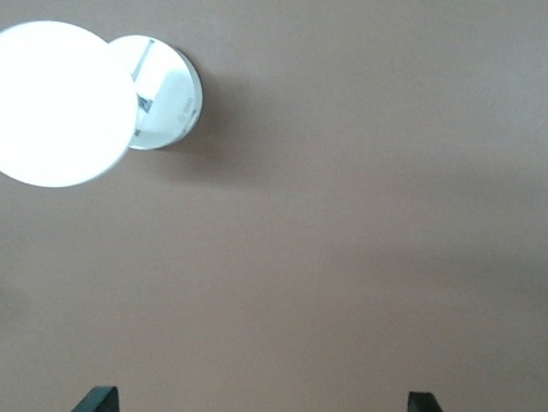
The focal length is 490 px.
- Please report the distance between the lens and the spot at pixel 443,61.
- In camera coordinates, the spot at pixel 443,61 has a depth of 53.8 cm.
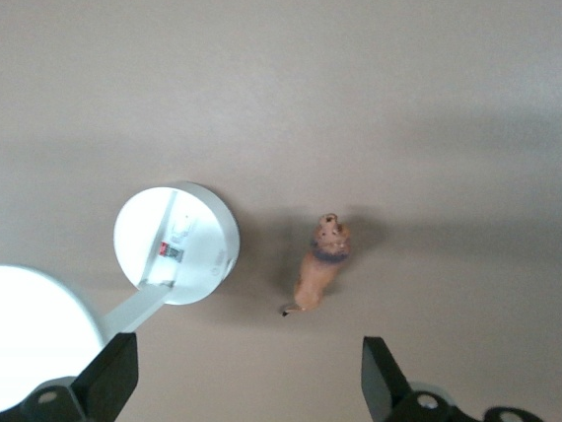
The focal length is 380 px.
- Please report the distance between the lens and the spot at pixel 145,26.
- In camera coordinates, the spot at pixel 145,26 has a depth of 35.8 cm.
